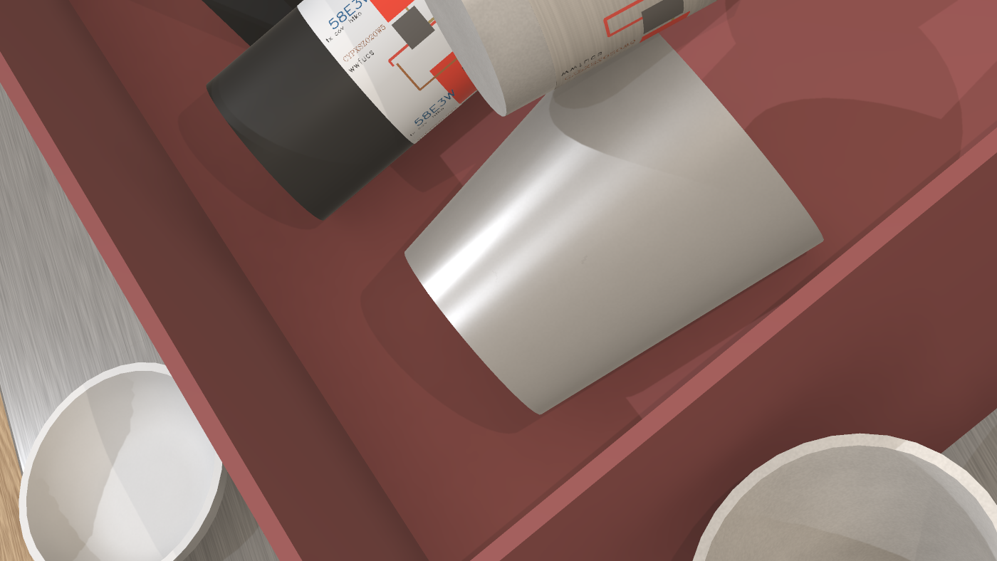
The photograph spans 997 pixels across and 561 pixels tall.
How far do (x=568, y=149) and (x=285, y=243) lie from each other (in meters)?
0.167

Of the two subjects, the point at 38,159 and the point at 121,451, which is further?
the point at 38,159

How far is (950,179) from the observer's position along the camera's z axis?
437 millimetres

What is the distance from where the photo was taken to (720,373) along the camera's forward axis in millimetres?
441

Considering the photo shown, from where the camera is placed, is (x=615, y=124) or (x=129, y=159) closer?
(x=615, y=124)

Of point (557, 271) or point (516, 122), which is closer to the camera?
point (557, 271)

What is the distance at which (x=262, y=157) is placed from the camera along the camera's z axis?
2.004 ft

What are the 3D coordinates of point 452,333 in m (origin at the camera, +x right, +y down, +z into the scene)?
(-0.015, 0.017, 0.617)

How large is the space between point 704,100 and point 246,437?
0.152m

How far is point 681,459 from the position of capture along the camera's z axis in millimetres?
458

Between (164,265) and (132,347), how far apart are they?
0.114 metres

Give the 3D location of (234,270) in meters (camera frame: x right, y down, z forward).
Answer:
(-0.090, -0.003, 0.651)

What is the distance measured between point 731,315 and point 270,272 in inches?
6.70

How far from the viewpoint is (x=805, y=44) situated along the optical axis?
60.5cm

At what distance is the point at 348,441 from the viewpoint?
0.612 m

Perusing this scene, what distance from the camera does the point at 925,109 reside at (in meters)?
0.579

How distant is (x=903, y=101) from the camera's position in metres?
0.583
